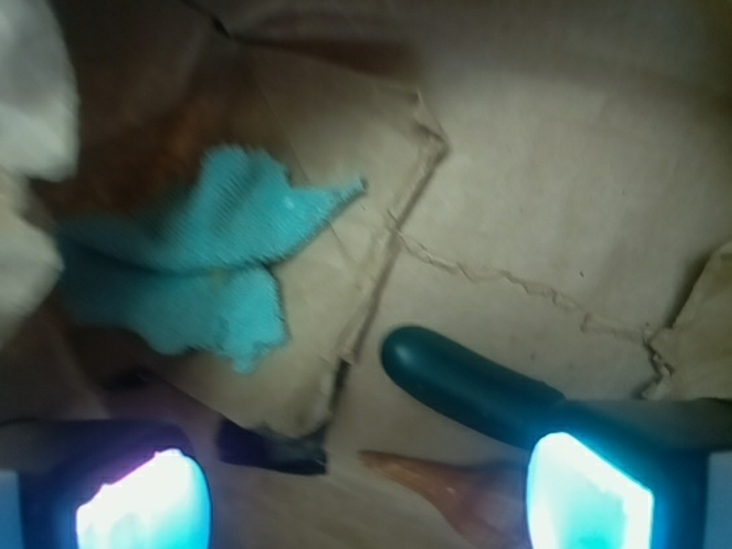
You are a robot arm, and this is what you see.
Work out how far pixel (x=627, y=357) is from pixel (x=208, y=66). Answer in millimetres.
Around 190 millimeters.
Calculate the distance from pixel (x=44, y=252) to pixel (x=500, y=397). Answer in millimetres.
Around 139 millimeters.
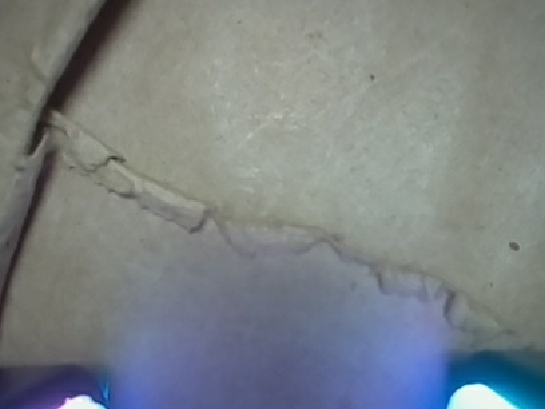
Work out how far pixel (x=414, y=205) is from pixel (x=67, y=265). Answer in millimetres.
Around 50 millimeters.
Calculate the distance from pixel (x=397, y=304) to pixel (x=110, y=141). Answer in millimetres.
Around 47 millimeters.
